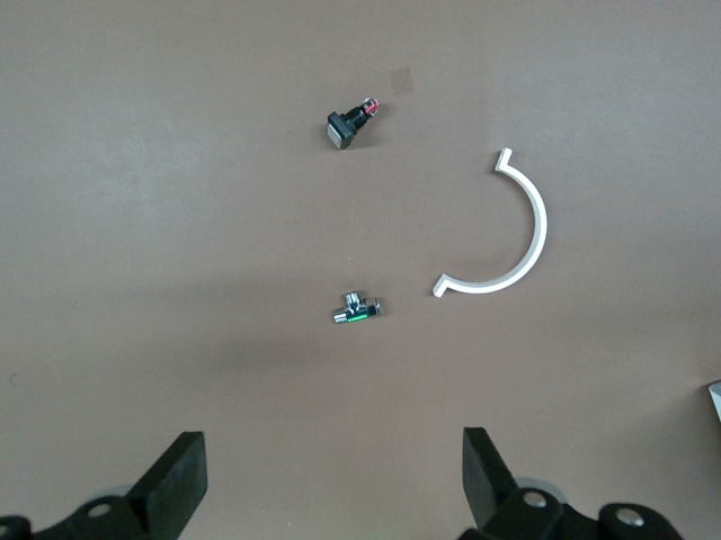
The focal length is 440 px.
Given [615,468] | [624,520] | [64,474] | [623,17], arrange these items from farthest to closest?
[64,474] → [615,468] → [623,17] → [624,520]

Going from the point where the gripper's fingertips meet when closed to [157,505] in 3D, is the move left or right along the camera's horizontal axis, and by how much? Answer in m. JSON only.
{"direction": "left", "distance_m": 0.046}

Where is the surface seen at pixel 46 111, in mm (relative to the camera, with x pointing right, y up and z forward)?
(-404, 208, 551)

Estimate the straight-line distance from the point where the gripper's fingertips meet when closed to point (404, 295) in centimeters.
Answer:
40.6

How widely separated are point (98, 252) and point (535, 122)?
1.915 ft

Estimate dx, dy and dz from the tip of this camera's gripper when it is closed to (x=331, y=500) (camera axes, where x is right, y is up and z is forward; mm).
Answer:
(-37, -266, 467)

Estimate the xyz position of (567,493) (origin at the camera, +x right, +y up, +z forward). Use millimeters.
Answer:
(282, -304, 601)

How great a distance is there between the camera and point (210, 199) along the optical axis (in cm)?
55.8

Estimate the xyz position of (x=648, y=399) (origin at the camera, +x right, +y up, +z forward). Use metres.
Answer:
(0.372, -0.164, 0.567)

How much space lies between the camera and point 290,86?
524mm

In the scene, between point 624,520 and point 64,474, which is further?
point 64,474

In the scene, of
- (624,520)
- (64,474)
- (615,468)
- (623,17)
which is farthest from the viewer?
(64,474)

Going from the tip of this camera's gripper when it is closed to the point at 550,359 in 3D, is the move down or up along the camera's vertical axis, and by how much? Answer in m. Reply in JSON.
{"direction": "down", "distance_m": 0.048}

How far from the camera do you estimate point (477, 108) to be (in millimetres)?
514

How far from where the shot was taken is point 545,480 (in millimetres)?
600

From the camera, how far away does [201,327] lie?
59.3 cm

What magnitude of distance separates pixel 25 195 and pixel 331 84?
432 millimetres

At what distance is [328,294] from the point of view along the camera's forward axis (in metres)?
0.57

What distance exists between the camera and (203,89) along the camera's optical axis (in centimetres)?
53.2

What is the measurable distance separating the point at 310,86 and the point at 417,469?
0.53 m

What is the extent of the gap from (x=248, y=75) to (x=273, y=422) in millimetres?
458

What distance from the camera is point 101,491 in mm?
657

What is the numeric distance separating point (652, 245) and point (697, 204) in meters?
0.07

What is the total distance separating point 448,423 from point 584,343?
20.6 cm

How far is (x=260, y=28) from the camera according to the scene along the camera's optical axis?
1.685 feet

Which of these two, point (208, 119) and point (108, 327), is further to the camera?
point (108, 327)

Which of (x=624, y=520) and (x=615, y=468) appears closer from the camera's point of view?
(x=624, y=520)
